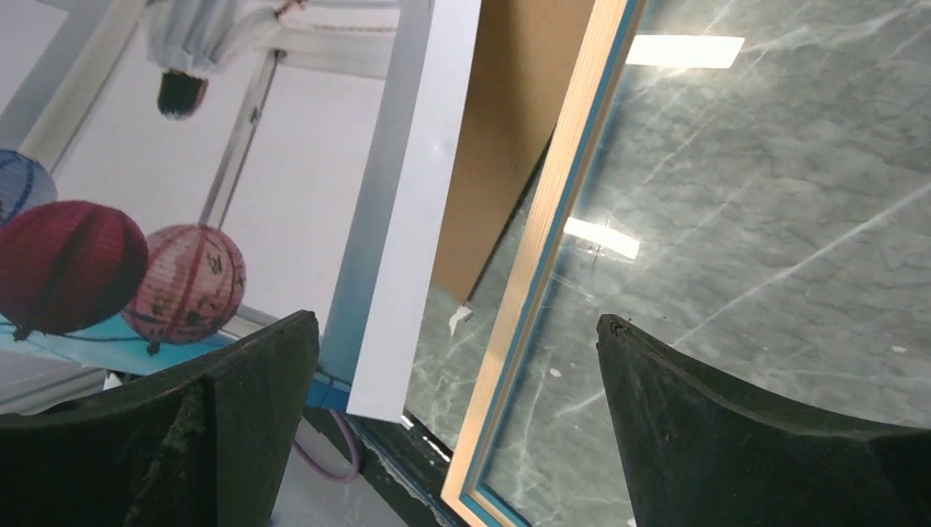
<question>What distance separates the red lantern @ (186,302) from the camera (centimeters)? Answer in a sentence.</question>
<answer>Looking through the camera, the red lantern @ (186,302) is about 21.6 centimeters away.</answer>
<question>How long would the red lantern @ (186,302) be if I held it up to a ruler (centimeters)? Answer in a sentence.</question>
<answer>Judging from the image, the red lantern @ (186,302) is about 5.9 centimeters long.</answer>
